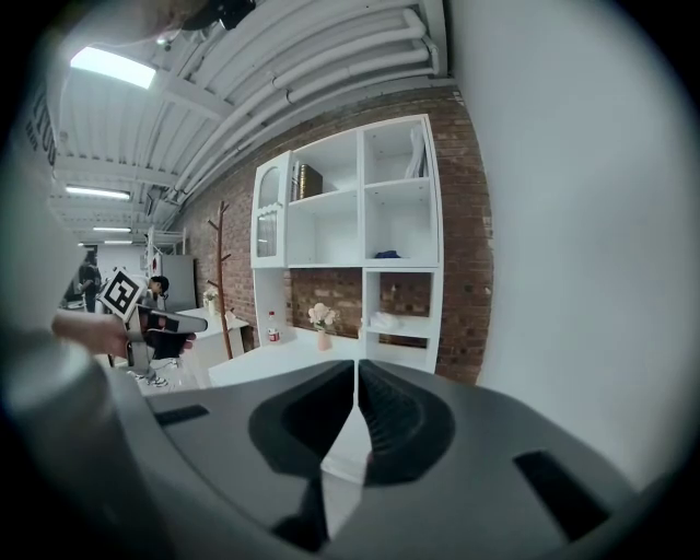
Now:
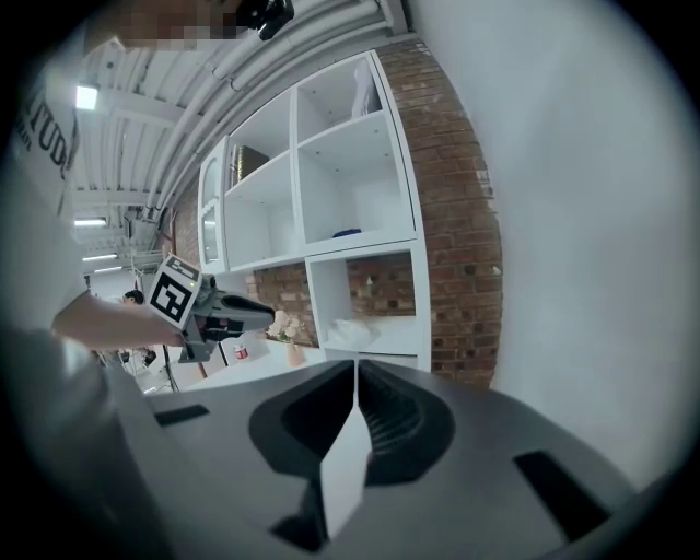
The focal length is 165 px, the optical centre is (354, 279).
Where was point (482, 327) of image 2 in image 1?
[474, 332]
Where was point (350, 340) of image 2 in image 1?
[388, 327]
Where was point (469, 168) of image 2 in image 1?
[478, 214]
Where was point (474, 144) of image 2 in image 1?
[485, 195]
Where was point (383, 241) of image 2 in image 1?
[418, 265]
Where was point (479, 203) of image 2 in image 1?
[482, 241]
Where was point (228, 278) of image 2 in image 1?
[271, 271]
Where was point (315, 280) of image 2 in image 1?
[367, 284]
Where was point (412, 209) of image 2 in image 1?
[438, 245]
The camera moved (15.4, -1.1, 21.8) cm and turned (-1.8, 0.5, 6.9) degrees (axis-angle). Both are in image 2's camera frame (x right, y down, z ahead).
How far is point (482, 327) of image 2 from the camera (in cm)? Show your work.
Same point in image 1: (474, 332)
Lens distortion: too large to triangulate
Depth by eye: about 55.5 cm
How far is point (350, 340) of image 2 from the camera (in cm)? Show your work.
Same point in image 1: (388, 327)
Lens distortion: small
Without the rotation = (388, 327) rotated by (1.8, -0.5, -6.9) degrees = (391, 317)
Disparity in x = 391 - 350 = 41 px
Pixels from centre = 391 - 354 = 37 px
Depth = (focal length * move right - pixels from centre * move ahead) / disparity = (165 * 15.4 - 37 * 21.8) / 41 = (2541 - 806.6) / 41 = 1734.4 / 41 = 42.3 cm
